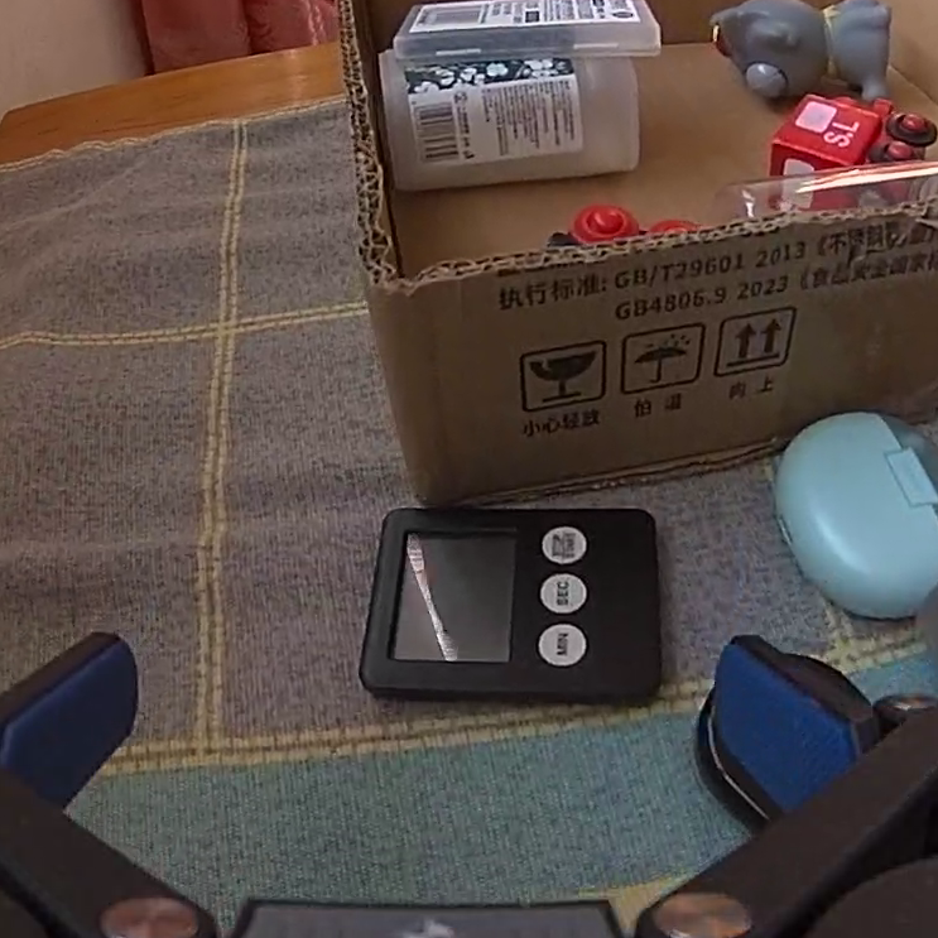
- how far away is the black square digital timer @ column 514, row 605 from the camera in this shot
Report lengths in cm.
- About 21.9 cm.
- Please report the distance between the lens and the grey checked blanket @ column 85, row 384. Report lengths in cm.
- About 29.0 cm.
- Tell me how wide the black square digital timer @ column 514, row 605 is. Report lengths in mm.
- About 69 mm.
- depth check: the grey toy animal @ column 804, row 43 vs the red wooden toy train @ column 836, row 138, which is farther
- The grey toy animal.
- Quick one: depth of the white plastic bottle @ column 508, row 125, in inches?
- About 11.6 in.
